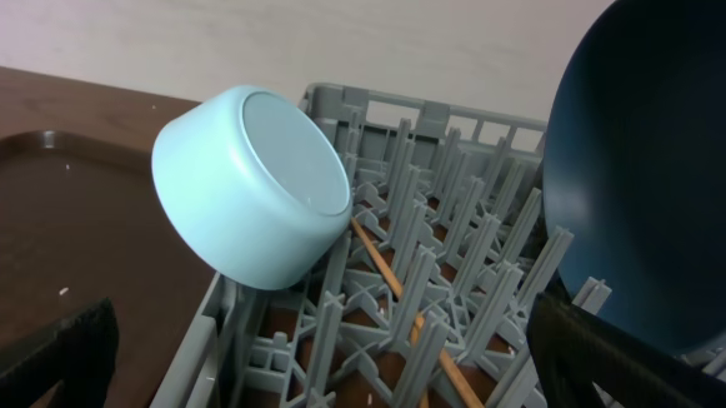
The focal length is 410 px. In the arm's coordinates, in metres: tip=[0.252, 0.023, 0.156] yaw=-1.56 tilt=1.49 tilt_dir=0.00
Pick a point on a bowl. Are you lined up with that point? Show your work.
Bowl: at (253, 189)
Where the gripper would land if lowered vertically: below the picture
Gap right in the picture ≈ -0.030 m
Gap up in the picture ≈ 0.090 m
Picture right, in the arm's axes = (cos(yaw), sin(yaw)) = (cos(-1.56), sin(-1.56)) = (0.011, -1.000)
Picture up, in the arm's axes = (-sin(yaw), cos(yaw)) = (1.000, 0.011)
Move = gap right · picture right + gap up · picture up = -0.030 · (0.011, -1.000) + 0.090 · (1.000, 0.011) = (0.090, 0.031) m
Target = tip + move = (0.252, 0.023) + (0.090, 0.031) = (0.342, 0.054) m
Length of the move = √(0.090² + 0.031²) = 0.095 m
Lined up (within 0.02 m)? 0.095 ≥ 0.02, so no
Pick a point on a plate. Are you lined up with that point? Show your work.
Plate: at (652, 158)
Where the gripper would land if lowered vertically: below the picture
Gap right in the picture ≈ 0.213 m
Gap up in the picture ≈ 0.167 m
Picture right, in the arm's axes = (cos(yaw), sin(yaw)) = (cos(-1.56), sin(-1.56)) = (0.011, -1.000)
Picture up, in the arm's axes = (-sin(yaw), cos(yaw)) = (1.000, 0.011)
Move = gap right · picture right + gap up · picture up = 0.213 · (0.011, -1.000) + 0.167 · (1.000, 0.011) = (0.169, -0.211) m
Target = tip + move = (0.252, 0.023) + (0.169, -0.211) = (0.421, -0.188) m
Length of the move = √(0.169² + (-0.211)²) = 0.270 m
Lined up (within 0.02 m)? 0.270 ≥ 0.02, so no
